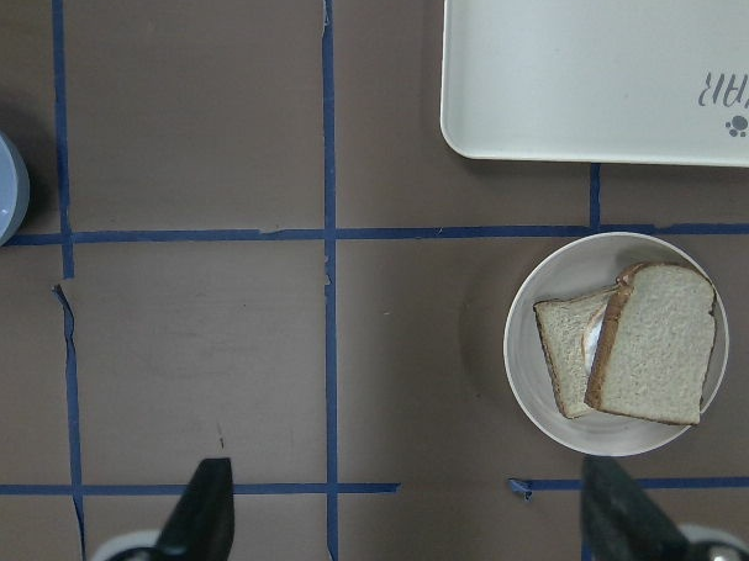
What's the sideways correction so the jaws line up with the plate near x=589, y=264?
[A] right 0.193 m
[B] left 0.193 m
[A] right 0.193 m

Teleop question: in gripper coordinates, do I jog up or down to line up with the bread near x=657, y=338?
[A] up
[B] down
[B] down

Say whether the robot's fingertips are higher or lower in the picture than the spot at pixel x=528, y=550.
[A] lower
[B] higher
[B] higher

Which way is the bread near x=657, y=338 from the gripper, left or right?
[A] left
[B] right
[B] right

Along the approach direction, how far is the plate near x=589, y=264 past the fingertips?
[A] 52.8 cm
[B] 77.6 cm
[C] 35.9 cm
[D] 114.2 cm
[C] 35.9 cm

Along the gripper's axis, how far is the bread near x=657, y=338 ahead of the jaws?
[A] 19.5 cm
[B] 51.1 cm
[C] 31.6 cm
[C] 31.6 cm

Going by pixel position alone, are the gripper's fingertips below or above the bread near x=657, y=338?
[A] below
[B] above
[A] below

